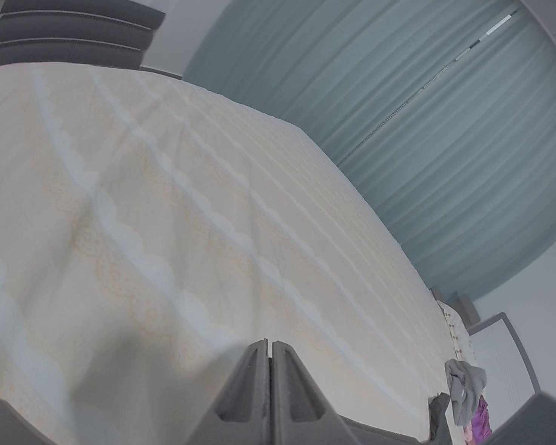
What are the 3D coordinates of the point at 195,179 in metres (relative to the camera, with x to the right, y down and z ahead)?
(-0.077, -0.042, 0.176)

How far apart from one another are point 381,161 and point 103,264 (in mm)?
1476

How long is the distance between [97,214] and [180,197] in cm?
6.6

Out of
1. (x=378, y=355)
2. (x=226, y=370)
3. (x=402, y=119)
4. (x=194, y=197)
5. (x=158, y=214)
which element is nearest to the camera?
(x=226, y=370)

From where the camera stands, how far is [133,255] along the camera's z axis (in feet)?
0.31

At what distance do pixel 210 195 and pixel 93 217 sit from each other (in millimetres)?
101

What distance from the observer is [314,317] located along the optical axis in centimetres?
16.5

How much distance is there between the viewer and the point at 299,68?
4.085ft

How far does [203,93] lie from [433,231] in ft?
5.24

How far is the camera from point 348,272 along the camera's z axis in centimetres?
27.6

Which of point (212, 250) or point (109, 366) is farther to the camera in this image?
point (212, 250)

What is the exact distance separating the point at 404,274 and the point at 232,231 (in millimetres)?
686

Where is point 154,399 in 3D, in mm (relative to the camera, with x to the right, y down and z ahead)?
(-55, 77, 56)

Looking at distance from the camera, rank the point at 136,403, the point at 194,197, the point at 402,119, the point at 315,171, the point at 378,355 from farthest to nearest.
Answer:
1. the point at 402,119
2. the point at 315,171
3. the point at 378,355
4. the point at 194,197
5. the point at 136,403

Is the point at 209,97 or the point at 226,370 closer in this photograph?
the point at 226,370

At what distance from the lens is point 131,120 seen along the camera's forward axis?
0.538 feet

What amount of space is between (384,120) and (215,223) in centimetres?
142.6

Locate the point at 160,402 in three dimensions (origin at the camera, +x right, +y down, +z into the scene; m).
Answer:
(-0.053, 0.079, 0.056)

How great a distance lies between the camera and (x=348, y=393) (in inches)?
5.01

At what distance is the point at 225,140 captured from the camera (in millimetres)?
280

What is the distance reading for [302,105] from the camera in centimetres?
132.5

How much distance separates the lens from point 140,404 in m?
0.05

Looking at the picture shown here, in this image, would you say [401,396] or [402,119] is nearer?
[401,396]
